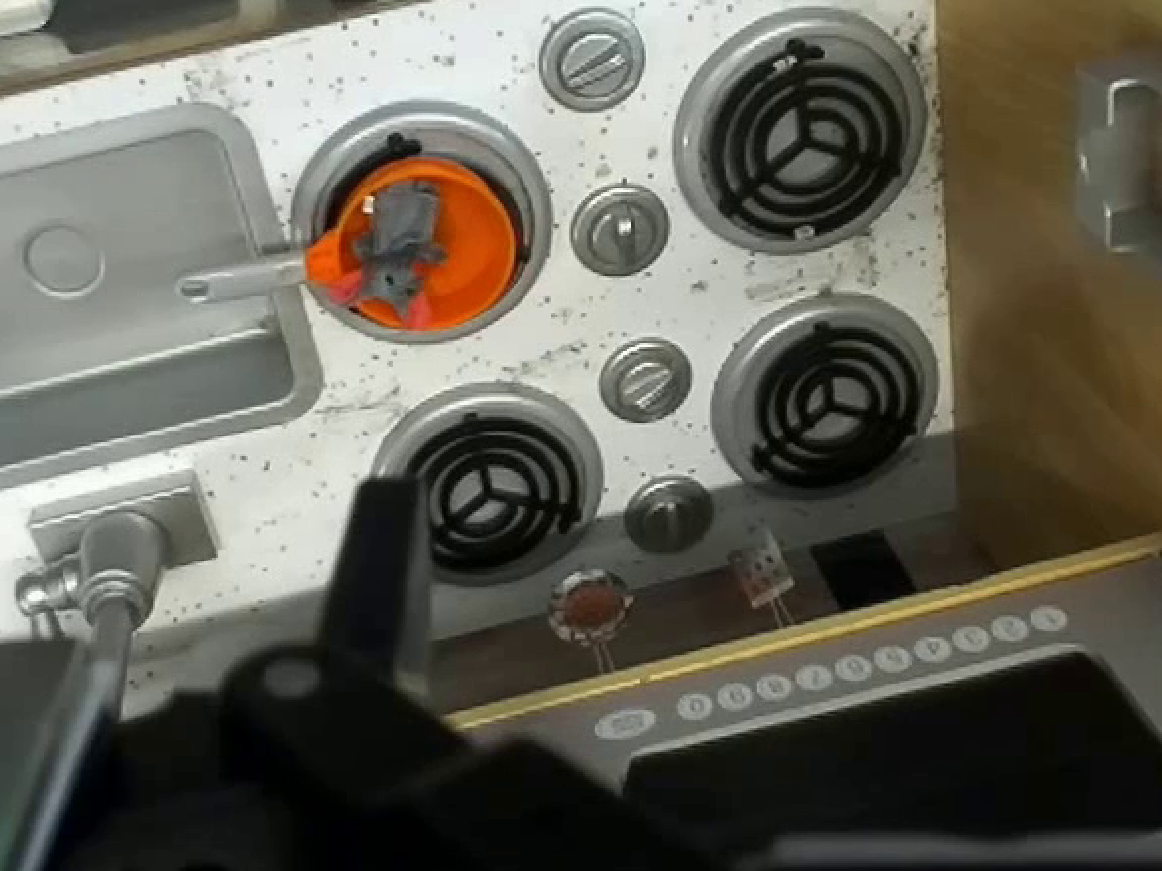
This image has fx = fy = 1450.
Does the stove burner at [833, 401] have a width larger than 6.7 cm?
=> Yes
